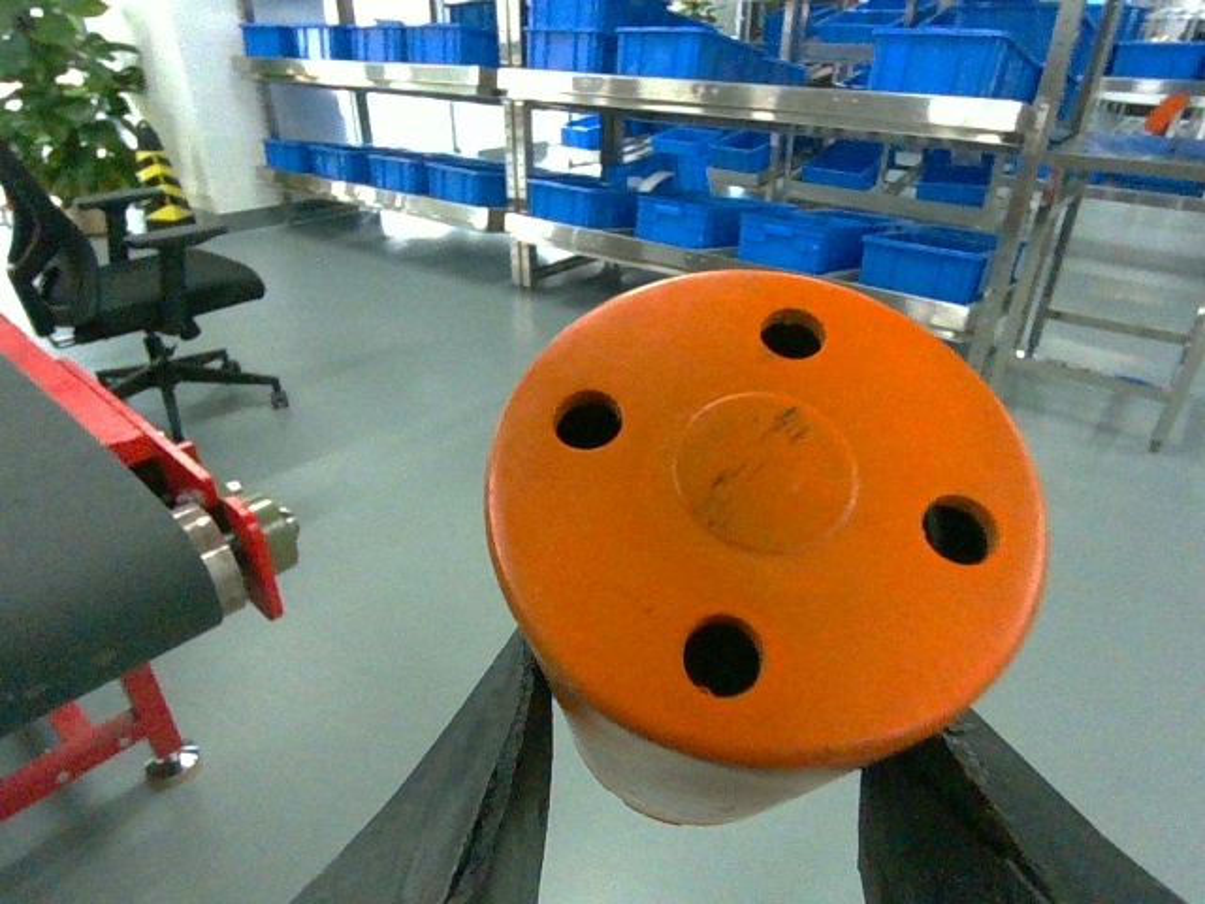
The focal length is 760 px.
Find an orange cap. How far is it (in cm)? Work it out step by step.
Pixel: (763, 537)
Endpoints: (488, 519), (1044, 519)
Span in pixels = 1044 - 488 = 556 px
True span ≈ 4.7 cm
Distance from the camera = focal length · true span / span in pixels = 760 · 4.7 / 556 = 6.4 cm
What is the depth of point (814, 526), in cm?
6.2
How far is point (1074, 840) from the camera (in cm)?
6.8
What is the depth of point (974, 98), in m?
1.990
